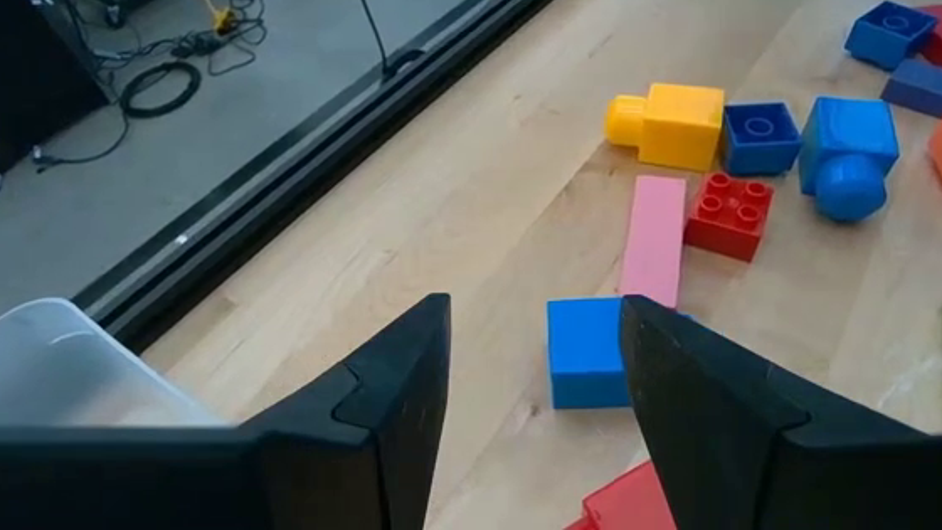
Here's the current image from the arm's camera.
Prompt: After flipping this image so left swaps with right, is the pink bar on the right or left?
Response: left

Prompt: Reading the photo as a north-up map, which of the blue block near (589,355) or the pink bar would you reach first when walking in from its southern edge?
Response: the blue block

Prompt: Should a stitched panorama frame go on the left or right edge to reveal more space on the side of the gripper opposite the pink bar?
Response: left

